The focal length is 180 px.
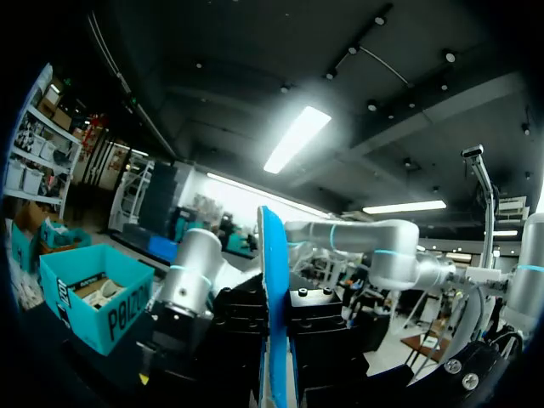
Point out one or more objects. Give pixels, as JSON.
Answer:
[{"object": "insole", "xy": [273, 281]}]

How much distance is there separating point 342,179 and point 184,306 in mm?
3728

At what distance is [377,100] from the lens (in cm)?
153.4

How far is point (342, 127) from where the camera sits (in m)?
2.22

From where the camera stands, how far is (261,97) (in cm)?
213.1

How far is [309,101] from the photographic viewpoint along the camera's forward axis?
198.4 cm

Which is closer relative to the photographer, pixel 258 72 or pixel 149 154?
pixel 258 72

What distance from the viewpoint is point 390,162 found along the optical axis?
8.314 ft

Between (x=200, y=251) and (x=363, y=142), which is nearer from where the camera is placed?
(x=200, y=251)

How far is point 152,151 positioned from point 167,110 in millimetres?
1489

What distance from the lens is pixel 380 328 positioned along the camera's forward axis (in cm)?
153.5

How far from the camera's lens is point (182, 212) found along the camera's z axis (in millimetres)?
1822

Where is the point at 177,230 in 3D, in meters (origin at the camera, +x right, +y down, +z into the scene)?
(-1.080, 0.235, 1.723)

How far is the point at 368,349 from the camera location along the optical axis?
4.864 ft

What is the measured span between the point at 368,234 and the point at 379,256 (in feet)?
0.23

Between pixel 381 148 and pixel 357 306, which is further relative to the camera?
pixel 381 148

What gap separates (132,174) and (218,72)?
3.07 m

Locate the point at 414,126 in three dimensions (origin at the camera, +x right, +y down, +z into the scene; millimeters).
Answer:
(1460, -882, 1347)
